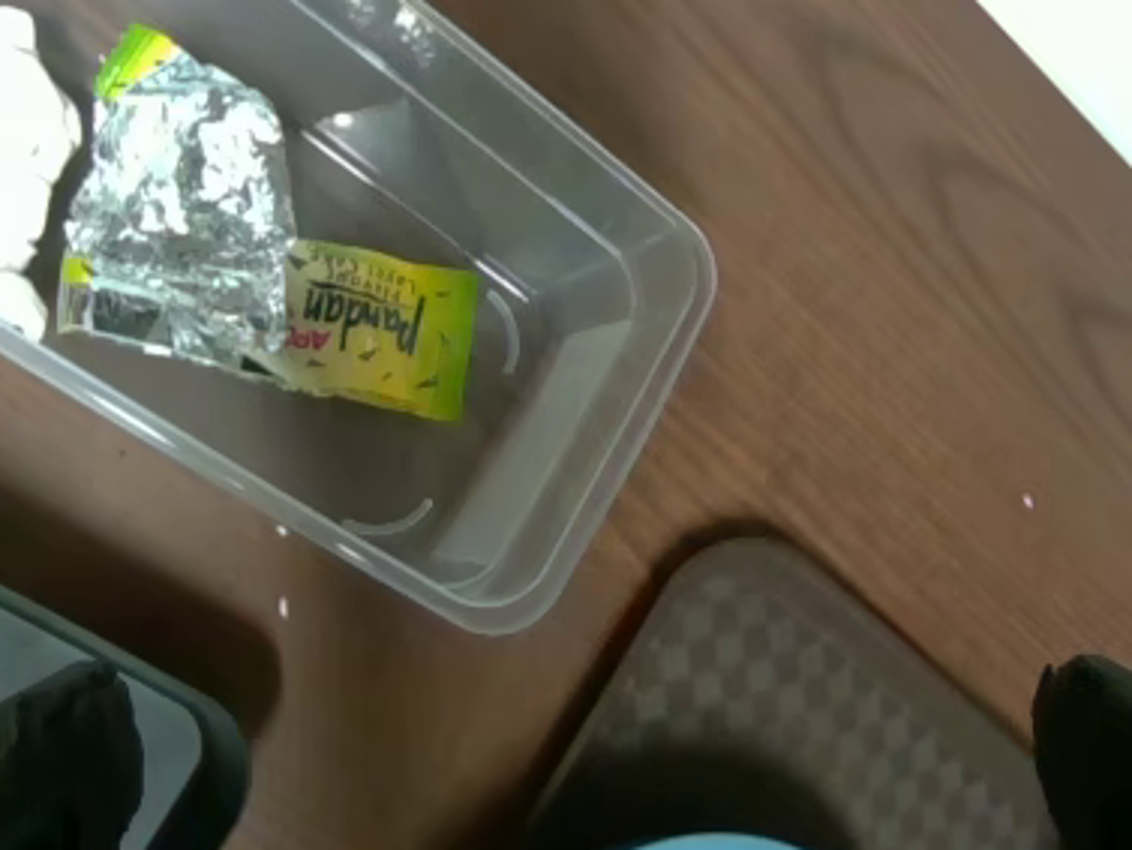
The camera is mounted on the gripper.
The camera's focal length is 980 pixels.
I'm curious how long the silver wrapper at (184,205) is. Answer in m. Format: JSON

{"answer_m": 0.086}

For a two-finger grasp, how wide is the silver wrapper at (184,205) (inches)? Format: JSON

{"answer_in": 2.4}

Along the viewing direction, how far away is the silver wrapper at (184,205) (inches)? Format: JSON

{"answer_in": 11.4}

